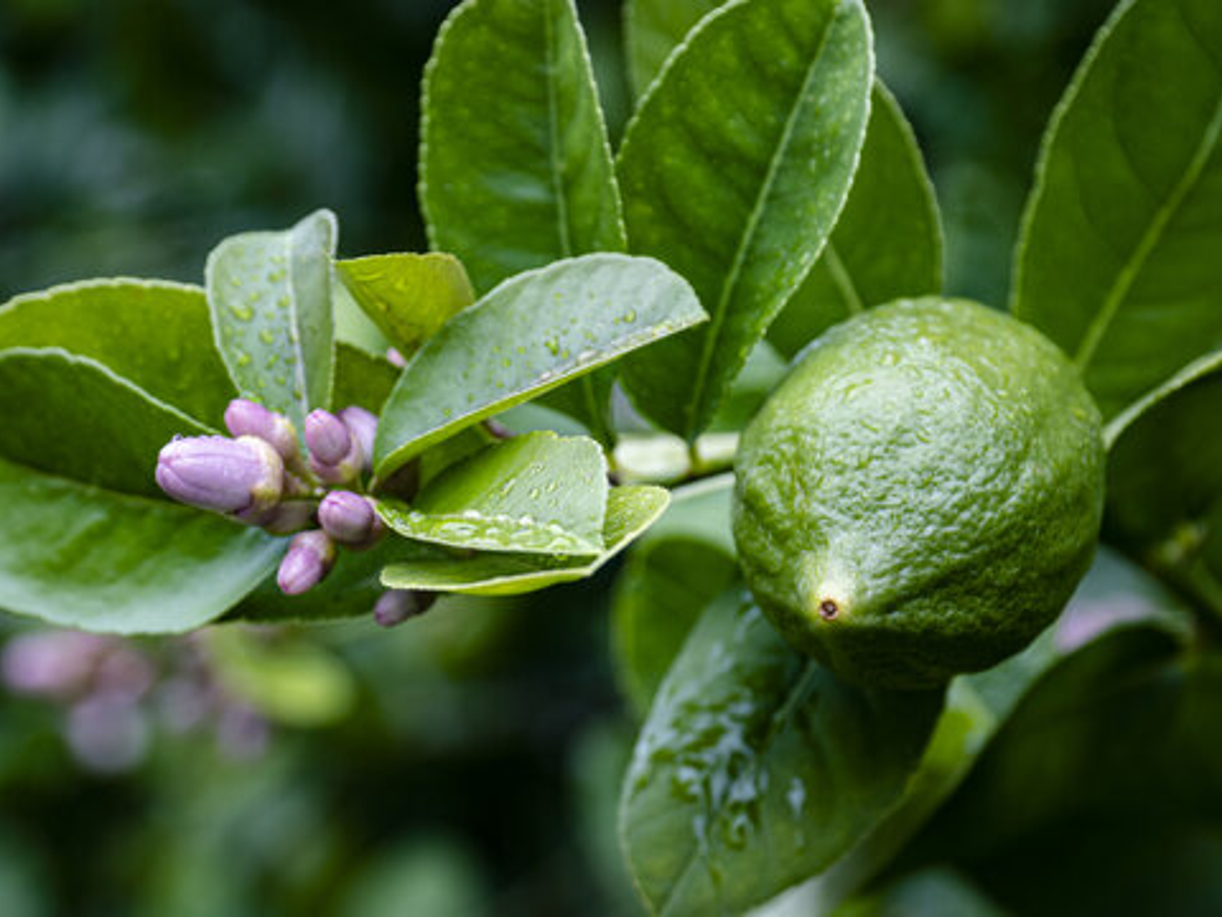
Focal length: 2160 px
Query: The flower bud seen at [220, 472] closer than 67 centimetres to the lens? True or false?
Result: true
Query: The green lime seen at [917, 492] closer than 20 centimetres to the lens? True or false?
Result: false
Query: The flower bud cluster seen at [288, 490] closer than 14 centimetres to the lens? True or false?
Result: false
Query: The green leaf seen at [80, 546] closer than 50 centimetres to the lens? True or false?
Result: true
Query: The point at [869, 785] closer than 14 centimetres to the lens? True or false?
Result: false
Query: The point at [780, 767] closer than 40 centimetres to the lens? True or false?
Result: true
